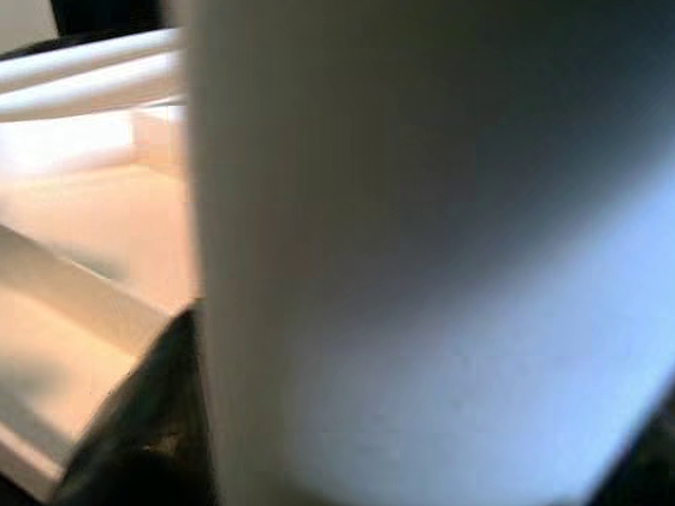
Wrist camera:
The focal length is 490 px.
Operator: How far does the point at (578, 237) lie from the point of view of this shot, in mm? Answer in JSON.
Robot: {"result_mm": 51}
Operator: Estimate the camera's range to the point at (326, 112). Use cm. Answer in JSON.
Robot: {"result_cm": 4.6}
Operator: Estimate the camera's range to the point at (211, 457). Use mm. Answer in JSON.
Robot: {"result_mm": 63}
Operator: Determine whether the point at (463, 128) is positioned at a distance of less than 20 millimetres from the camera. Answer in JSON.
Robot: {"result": false}
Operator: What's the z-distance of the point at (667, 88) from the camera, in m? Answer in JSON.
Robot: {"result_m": 0.048}
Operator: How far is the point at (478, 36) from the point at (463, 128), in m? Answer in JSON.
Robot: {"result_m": 0.008}
